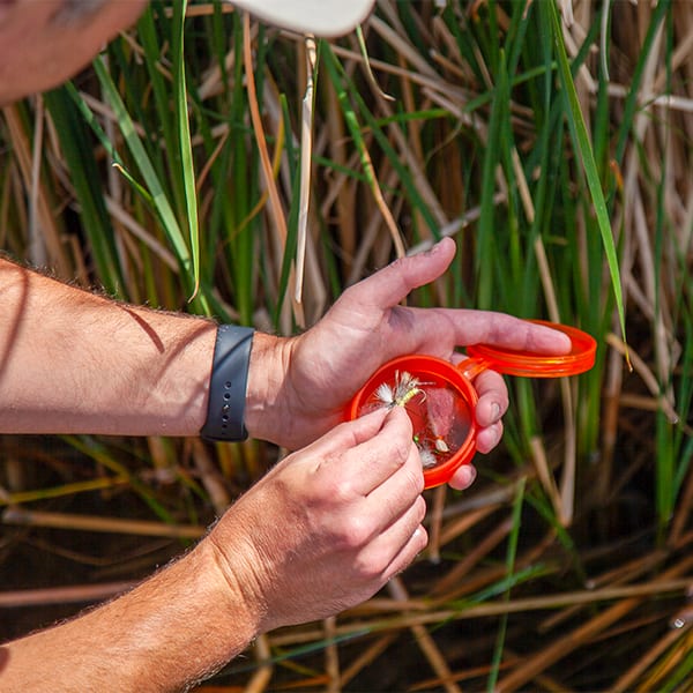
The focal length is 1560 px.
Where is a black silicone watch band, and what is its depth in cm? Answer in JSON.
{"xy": [229, 385], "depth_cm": 84.9}
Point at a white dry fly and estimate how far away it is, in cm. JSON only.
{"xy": [400, 390], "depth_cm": 82.4}
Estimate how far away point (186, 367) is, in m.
0.855
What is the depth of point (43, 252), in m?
1.024
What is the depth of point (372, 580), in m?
0.734
